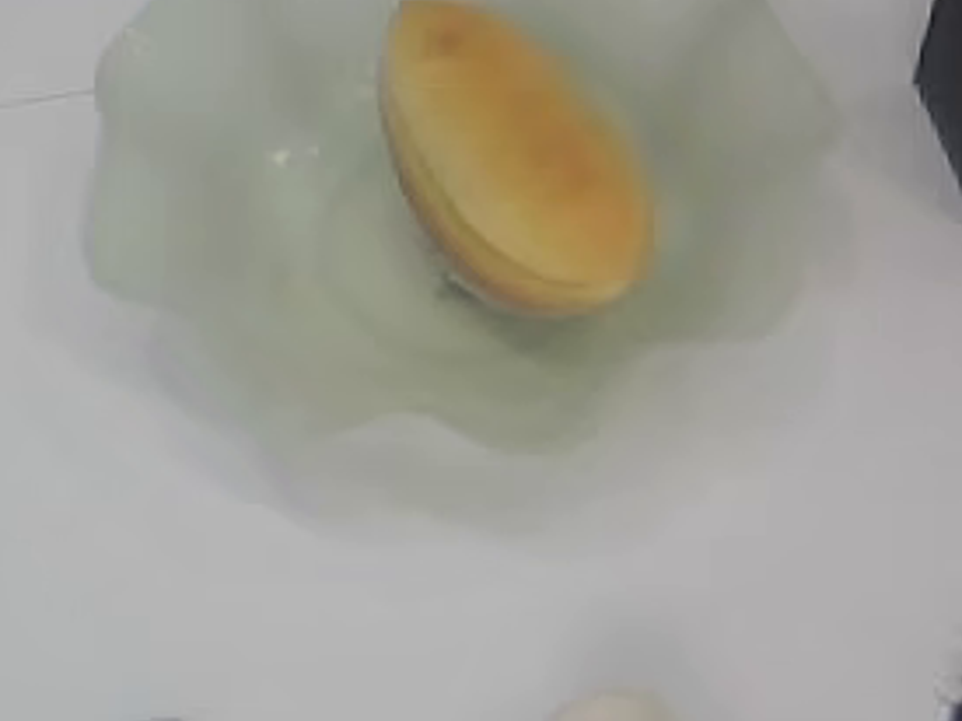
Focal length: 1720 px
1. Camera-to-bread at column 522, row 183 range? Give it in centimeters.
48.0 centimetres
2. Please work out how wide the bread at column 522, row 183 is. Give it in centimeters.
5.9 centimetres
